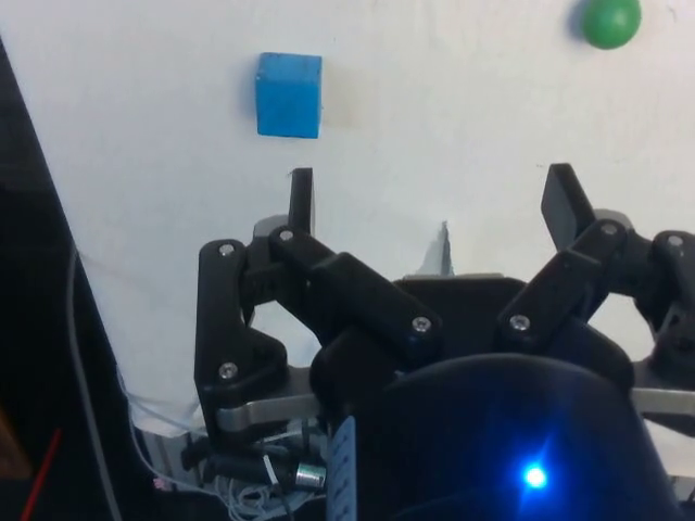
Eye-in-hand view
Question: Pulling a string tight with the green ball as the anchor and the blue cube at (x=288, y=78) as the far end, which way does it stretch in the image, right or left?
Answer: Left.

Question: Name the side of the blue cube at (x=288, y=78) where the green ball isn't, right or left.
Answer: Left.

